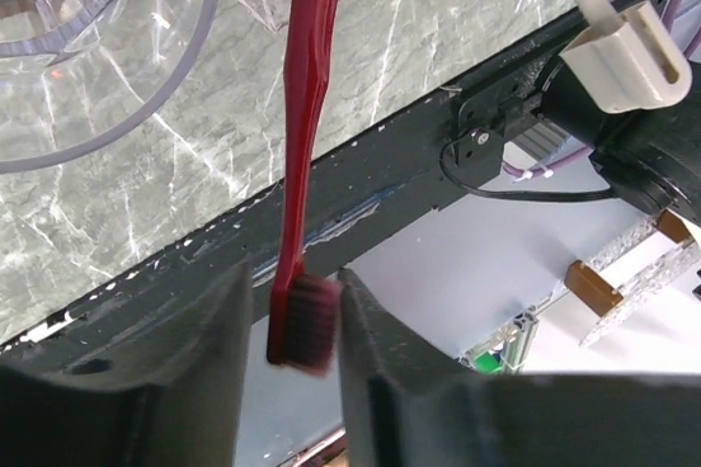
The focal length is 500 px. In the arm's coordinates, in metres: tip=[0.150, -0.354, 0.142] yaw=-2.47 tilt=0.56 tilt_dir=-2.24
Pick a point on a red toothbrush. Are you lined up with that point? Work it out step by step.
Red toothbrush: at (304, 298)
Going straight down, the gripper lands at: (160, 89)
Offset right in the image ≈ -0.006 m (measured parallel to the ground, though from here the point appears right of the landing spot)
Offset up in the image ≈ 0.011 m (measured parallel to the ground, though from here the point appears below the landing spot)
Image right, in the arm's axes = (cos(yaw), sin(yaw)) = (cos(-2.47), sin(-2.47)) = (-0.783, -0.622)
Image up, in the arm's axes = (-sin(yaw), cos(yaw)) = (0.622, -0.783)
Move = offset right × image right + offset up × image up = -0.006 × (-0.783, -0.622) + 0.011 × (0.622, -0.783) = (0.012, -0.005) m
New position = tip + move = (0.150, -0.354) + (0.012, -0.005) = (0.162, -0.359) m
Distance to move = √(0.012² + (-0.005)²) = 0.013 m
Lined up (within 0.02 m)? 0.013 < 0.02, so yes
